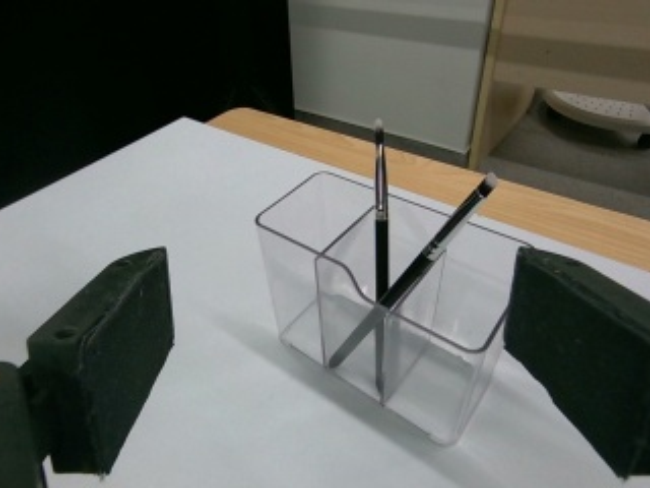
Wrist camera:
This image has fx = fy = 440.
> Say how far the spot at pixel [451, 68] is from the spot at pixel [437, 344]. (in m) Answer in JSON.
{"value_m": 1.361}
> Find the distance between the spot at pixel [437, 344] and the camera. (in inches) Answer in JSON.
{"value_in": 7.6}
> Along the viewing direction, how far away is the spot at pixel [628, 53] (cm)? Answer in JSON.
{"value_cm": 115.1}
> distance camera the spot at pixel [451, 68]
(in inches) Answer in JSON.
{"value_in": 54.1}
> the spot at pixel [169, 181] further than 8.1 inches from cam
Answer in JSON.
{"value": true}
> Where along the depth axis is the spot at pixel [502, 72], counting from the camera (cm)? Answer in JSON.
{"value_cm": 132.8}
